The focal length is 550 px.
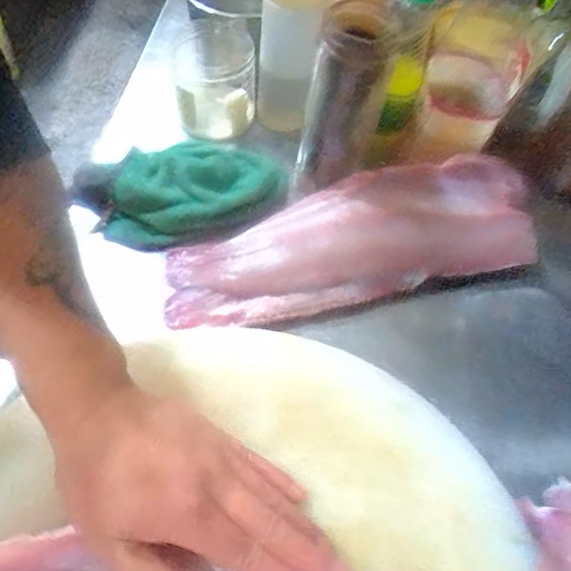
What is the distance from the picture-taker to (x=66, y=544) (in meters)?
0.325

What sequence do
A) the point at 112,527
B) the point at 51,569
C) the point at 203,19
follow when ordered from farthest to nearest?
the point at 203,19 > the point at 51,569 > the point at 112,527

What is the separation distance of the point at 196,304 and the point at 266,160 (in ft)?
0.541

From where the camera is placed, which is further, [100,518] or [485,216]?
[485,216]

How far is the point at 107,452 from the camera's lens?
290 millimetres

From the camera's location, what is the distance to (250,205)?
1.623ft

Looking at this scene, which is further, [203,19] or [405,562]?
[203,19]

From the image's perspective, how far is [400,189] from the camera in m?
0.499

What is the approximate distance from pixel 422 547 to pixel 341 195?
0.951 feet

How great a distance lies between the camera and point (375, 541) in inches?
13.73

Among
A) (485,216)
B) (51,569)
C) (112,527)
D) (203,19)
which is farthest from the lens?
(203,19)

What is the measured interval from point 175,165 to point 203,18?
190 millimetres

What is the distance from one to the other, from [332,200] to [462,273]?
13.4cm

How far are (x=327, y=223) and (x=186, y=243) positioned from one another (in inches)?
5.00

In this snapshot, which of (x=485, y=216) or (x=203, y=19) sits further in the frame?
(x=203, y=19)

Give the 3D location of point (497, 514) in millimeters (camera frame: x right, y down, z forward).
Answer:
(138, 150, 356)

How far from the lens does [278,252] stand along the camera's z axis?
46.5cm

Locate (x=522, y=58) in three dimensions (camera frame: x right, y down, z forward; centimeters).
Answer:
(20.8, -19.9, 47.9)

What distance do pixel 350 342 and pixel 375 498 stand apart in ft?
0.455

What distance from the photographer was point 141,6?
222.6cm

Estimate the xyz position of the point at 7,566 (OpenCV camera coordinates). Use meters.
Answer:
(-0.161, 0.163, 0.315)

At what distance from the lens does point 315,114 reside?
50.8 cm

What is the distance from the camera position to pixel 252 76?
55.2 cm
